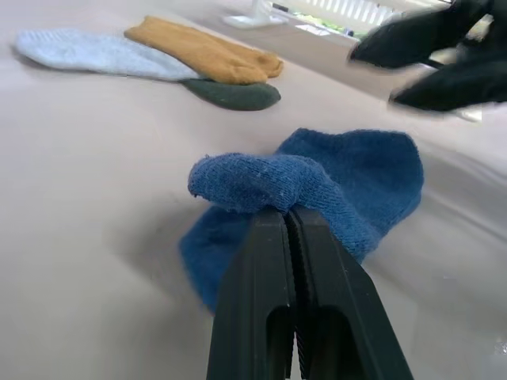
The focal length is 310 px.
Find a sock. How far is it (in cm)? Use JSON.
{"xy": [227, 62], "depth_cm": 30.2}
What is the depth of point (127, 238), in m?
0.139
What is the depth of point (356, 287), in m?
0.064
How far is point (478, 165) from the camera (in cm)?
28.3
